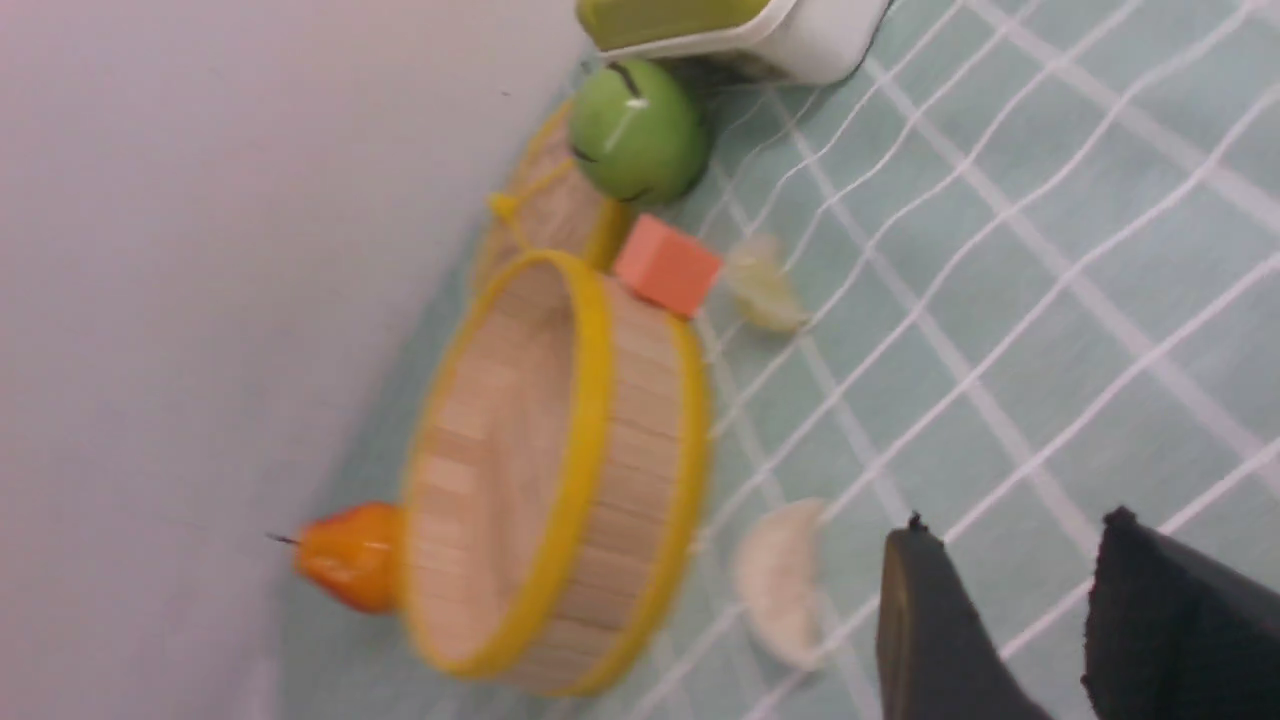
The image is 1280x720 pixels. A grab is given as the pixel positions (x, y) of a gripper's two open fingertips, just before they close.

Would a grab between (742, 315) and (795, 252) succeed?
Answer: Yes

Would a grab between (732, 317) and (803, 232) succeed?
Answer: Yes

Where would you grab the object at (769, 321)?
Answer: [[736, 316], [808, 246]]

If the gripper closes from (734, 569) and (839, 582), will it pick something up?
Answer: Yes

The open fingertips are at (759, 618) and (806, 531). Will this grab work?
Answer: No

